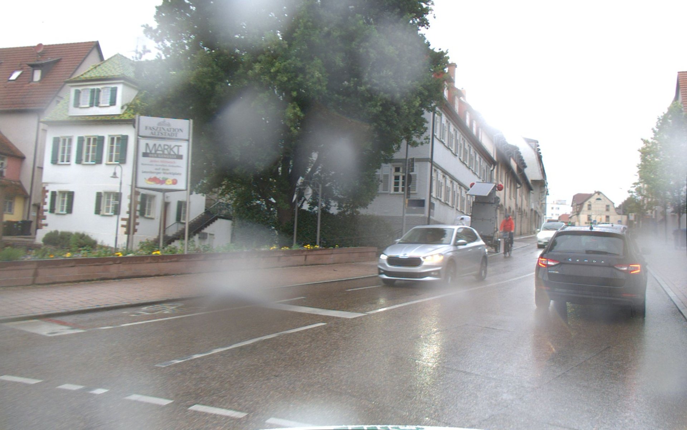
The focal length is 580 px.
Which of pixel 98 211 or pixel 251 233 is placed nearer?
pixel 251 233

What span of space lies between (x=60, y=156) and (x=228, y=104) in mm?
21690

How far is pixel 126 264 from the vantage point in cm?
1295

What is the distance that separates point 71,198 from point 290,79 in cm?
2345

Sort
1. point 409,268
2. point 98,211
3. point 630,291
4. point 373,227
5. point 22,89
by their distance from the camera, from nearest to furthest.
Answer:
1. point 630,291
2. point 409,268
3. point 373,227
4. point 98,211
5. point 22,89

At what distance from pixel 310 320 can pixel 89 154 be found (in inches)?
1257

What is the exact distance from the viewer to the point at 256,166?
21395 mm

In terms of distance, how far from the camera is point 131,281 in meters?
12.6

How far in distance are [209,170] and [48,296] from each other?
11.5 metres

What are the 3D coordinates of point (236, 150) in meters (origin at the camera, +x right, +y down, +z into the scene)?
(-3.93, -2.03, 20.14)

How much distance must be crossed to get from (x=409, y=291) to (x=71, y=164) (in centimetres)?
3002

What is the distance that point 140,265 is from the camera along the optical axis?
13241 millimetres

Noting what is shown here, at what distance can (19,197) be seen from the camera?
42.8 meters

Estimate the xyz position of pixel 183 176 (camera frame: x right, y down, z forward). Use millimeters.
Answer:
(-4411, -880, 15362)

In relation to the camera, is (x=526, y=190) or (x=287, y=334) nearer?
(x=287, y=334)

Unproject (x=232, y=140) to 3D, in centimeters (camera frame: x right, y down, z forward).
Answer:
(-415, -240, 2050)

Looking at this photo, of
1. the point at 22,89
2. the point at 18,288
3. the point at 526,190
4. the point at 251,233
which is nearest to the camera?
the point at 18,288

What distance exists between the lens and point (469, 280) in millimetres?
14798

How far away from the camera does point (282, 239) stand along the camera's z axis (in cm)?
2271

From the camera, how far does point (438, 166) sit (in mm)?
30083

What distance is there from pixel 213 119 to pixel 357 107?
16.7 feet

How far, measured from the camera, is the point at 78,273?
1207 centimetres
